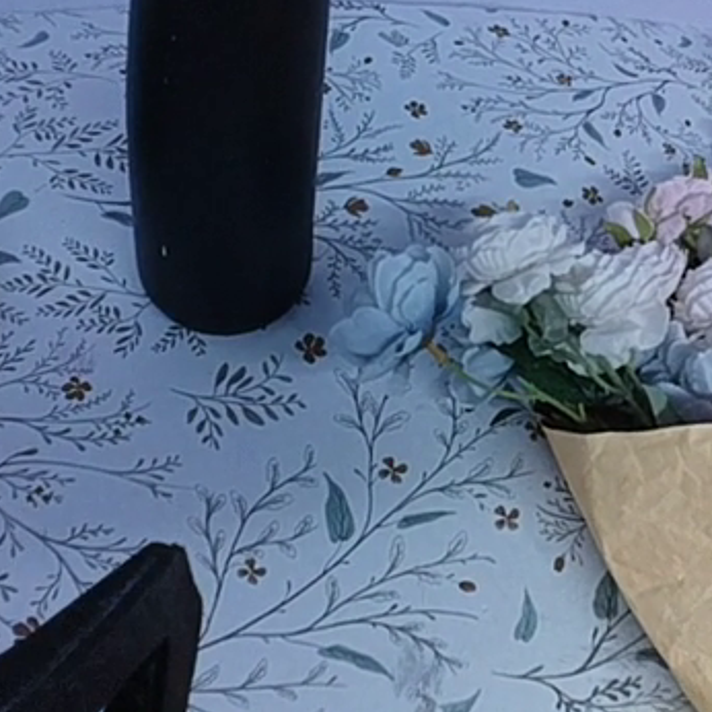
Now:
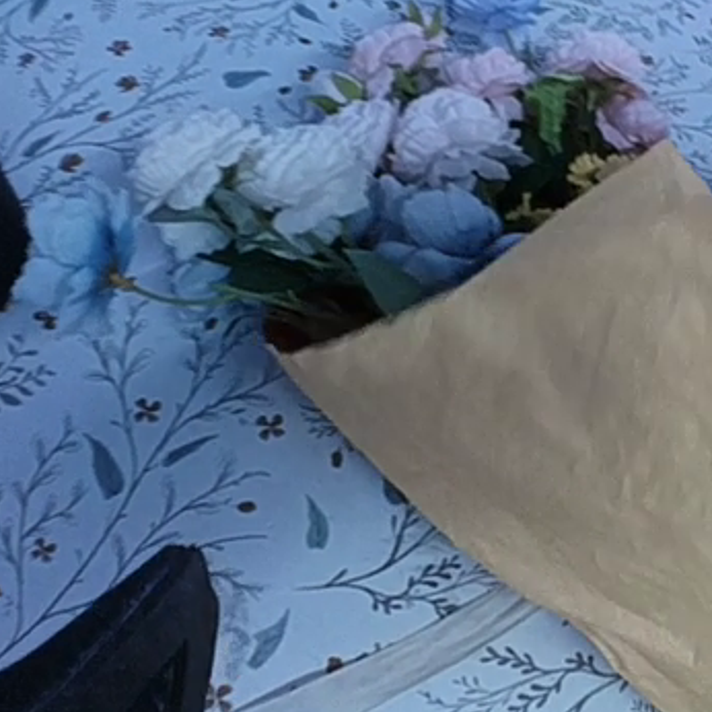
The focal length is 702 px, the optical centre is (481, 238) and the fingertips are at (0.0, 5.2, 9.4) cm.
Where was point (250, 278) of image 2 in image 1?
[542, 380]
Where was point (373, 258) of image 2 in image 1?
[662, 396]
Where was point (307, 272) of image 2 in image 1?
[588, 389]
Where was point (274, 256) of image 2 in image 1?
[563, 365]
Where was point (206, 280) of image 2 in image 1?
[495, 369]
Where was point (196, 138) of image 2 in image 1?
[535, 240]
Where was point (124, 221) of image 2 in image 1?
[456, 297]
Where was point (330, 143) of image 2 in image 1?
[646, 280]
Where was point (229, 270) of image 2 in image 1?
[512, 364]
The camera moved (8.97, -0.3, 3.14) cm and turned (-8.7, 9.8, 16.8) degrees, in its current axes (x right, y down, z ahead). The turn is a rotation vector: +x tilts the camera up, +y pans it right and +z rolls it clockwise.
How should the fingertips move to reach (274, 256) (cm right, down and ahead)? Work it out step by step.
Same point in image 1: (563, 365)
Lens distortion: small
Without the rotation = (563, 365) rotated by (8.7, -9.8, -16.8) degrees = (461, 247)
Disparity in x = 461 - 274 = 187 px
Pixels from centre = 461 - 481 = -20 px
Depth = (focal length · move right - pixels from centre · move ahead) / disparity = (702 · 8.97 - (-20) · 3.14) / 187 = (6296.94 - (-62.8)) / 187 = 6359.74 / 187 = 34.0 cm
Right of the camera ≈ -10.3 cm
Down from the camera ≈ 0.9 cm
Offset = (right, down, depth) - fingertips = (-10.3, 0.9, 34.0) - (0.0, 5.2, 9.4) = (-10.3, -4.3, 24.6) cm
Would closing now pinch that exact spot? no
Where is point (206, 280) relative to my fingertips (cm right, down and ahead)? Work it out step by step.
Same point in image 1: (495, 369)
Lens distortion: too large to triangulate
Depth ≈ 31.8 cm
Right of the camera ≈ -13.2 cm
Down from the camera ≈ 2.0 cm
Offset = (right, down, depth) - fingertips = (-13.2, 2.0, 31.8) - (0.0, 5.2, 9.4) = (-13.2, -3.2, 22.4) cm
Would closing now pinch that exact spot? no
